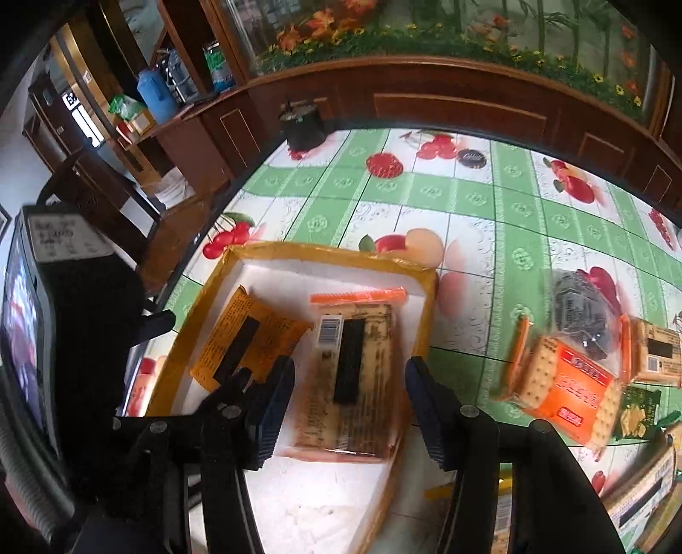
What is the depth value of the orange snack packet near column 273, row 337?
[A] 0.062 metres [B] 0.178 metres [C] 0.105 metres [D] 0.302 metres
[B] 0.178 metres
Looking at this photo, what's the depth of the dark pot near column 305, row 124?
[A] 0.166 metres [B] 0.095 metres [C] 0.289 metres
[C] 0.289 metres
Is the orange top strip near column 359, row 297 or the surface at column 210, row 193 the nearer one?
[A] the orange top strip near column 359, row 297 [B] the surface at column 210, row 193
[A] the orange top strip near column 359, row 297
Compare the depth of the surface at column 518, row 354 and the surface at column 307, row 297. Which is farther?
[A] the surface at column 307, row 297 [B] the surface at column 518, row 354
[A] the surface at column 307, row 297
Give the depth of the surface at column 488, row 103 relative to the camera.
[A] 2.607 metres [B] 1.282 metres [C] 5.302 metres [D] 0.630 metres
[D] 0.630 metres
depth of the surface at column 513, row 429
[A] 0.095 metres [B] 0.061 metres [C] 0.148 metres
[B] 0.061 metres
